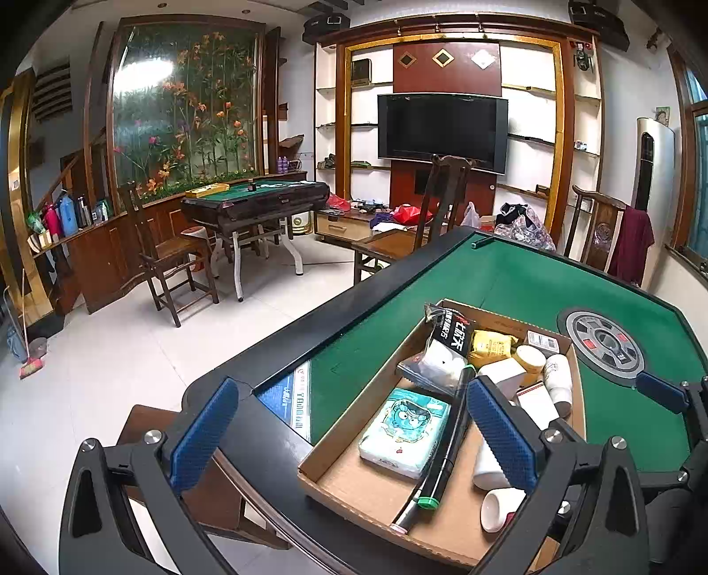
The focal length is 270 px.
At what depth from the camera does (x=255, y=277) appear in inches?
85.83

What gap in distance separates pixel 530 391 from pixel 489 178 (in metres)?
2.386

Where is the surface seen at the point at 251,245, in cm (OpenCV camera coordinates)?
(-108.9, -56.2, 272.3)

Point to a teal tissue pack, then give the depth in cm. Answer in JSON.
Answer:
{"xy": [405, 431], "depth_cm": 19.9}

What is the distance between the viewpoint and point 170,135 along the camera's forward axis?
1895mm

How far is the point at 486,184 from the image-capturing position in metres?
2.051

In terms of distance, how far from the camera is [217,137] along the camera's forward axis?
2.355 meters

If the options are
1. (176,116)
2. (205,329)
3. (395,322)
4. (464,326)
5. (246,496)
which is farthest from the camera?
(176,116)

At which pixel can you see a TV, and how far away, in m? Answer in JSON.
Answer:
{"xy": [443, 128], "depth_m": 1.956}

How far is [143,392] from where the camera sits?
3.443ft

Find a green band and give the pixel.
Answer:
[443,456]

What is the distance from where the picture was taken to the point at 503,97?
1580mm

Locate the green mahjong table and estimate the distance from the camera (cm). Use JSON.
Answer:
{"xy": [553, 283], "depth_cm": 50.6}

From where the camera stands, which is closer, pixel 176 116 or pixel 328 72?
pixel 176 116

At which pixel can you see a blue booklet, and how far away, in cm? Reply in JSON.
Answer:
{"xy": [288, 398], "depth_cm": 26.4}

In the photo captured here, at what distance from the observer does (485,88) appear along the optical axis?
1620 mm

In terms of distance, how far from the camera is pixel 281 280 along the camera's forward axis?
2133mm

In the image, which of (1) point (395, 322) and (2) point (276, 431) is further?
(1) point (395, 322)

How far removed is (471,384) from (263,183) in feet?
7.653

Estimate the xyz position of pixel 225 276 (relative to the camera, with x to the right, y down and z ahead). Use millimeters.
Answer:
(-1131, -196, 2209)

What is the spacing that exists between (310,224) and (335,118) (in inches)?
51.20

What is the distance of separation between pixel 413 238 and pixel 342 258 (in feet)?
3.480

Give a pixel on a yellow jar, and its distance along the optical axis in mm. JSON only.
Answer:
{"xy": [531, 358], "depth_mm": 251}
